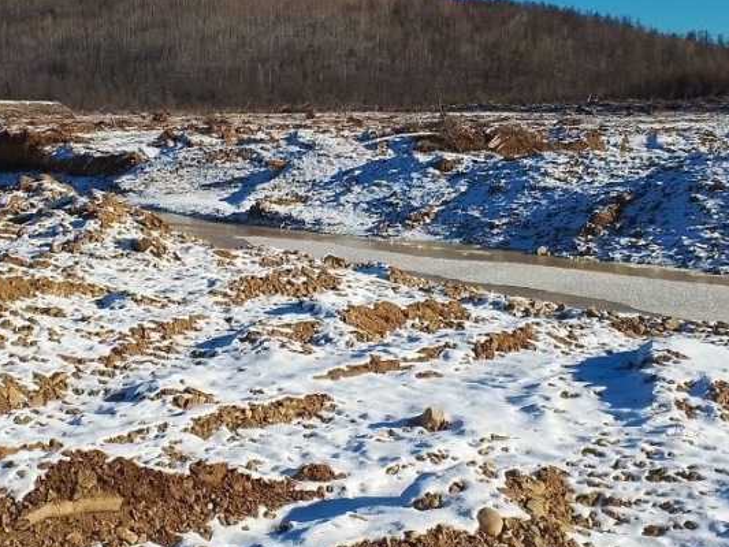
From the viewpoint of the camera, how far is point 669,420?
7131 millimetres

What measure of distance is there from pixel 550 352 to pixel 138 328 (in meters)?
4.39

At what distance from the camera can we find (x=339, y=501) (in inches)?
213

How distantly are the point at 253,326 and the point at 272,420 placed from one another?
2.34m

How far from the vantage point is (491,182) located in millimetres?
22371

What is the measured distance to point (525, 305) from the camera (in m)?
11.2

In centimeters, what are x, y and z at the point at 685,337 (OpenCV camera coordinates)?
(385, 76, 1034)

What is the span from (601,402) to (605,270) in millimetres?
9497

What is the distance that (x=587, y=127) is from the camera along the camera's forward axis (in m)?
30.7

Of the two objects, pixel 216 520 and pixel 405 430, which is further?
pixel 405 430

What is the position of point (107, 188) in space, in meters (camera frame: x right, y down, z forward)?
(-8.79, -2.92, 27.79)

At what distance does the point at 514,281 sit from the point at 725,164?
862 cm

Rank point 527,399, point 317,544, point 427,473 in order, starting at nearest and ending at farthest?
point 317,544
point 427,473
point 527,399

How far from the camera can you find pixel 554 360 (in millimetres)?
8839

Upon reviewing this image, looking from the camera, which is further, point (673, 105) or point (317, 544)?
point (673, 105)

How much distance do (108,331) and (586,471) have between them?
4.80 meters

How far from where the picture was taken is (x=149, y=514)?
5.07 meters

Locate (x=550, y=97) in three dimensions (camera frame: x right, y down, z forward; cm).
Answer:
(1387, -1319, 6321)

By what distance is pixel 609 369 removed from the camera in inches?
336

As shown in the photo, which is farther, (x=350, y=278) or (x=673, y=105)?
(x=673, y=105)

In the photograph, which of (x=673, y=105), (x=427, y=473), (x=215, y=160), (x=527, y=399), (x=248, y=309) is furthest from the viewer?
(x=673, y=105)

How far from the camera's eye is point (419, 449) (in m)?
6.25

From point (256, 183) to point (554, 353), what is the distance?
17.6 metres
